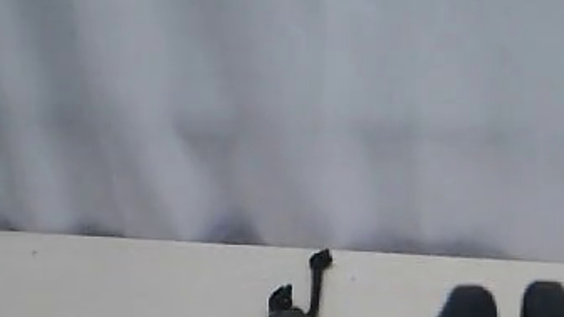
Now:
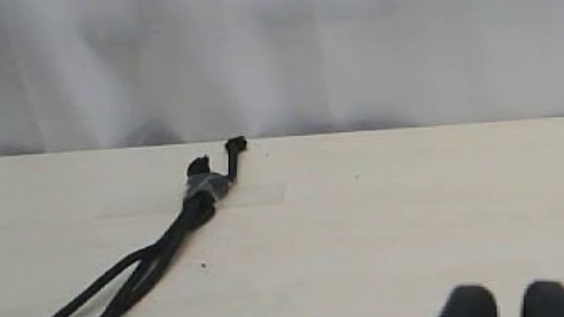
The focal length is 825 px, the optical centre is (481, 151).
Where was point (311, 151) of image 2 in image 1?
[398, 279]
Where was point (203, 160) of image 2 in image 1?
[286, 290]
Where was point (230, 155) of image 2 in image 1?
[314, 275]
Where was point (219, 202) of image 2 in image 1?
out of view
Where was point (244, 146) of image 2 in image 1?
[328, 263]
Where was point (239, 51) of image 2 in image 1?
[334, 162]
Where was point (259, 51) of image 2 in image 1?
[355, 164]
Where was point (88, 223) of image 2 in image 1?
out of view
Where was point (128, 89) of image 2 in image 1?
[215, 185]
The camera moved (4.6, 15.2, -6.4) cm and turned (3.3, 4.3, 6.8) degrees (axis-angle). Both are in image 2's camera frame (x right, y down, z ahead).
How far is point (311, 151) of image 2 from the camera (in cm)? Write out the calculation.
Match in image 1: (398, 279)
Lens distortion: small
Without the rotation = (398, 279) rotated by (-3.3, -4.3, -6.8) degrees = (353, 342)
Parallax in y = 342 − 151 = 191 px
Pixels from centre = 342 − 151 = 191 px
Depth = (focal length × move down − pixels from centre × move ahead) ÷ parallax = (825 × 15.2 − 191 × (-6.4)) ÷ 191 = (12540 − (-1222.4)) ÷ 191 = 13762.4 ÷ 191 = 72.1 cm
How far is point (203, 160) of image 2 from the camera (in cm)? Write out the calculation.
Match in image 1: (286, 290)
Lens distortion: small
Without the rotation = (286, 290) rotated by (-3.3, -4.3, -6.8) degrees = (238, 369)
Parallax in y = 369 − 160 = 209 px
Pixels from centre = 369 − 151 = 218 px
Depth = (focal length × move down − pixels from centre × move ahead) ÷ parallax = (825 × 15.2 − 218 × (-6.4)) ÷ 209 = (12540 − (-1395.2)) ÷ 209 = 13935.2 ÷ 209 = 66.7 cm
